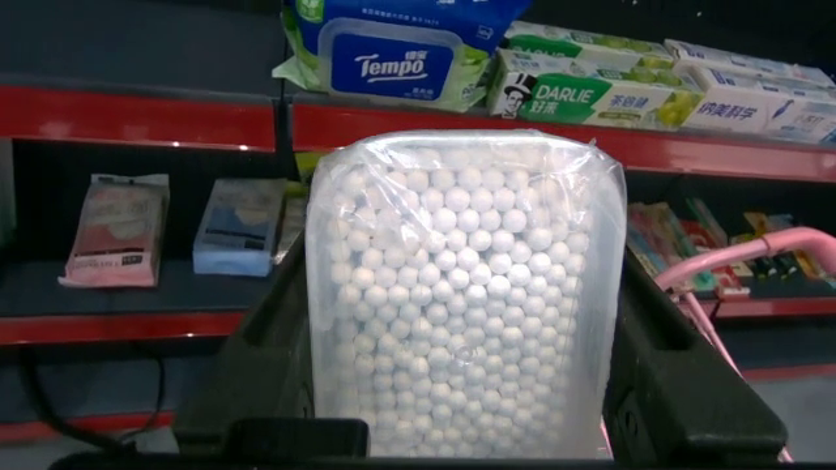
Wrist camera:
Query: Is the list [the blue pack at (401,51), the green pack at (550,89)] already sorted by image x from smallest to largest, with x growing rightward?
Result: yes
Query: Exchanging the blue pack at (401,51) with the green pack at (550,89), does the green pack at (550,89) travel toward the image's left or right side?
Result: left
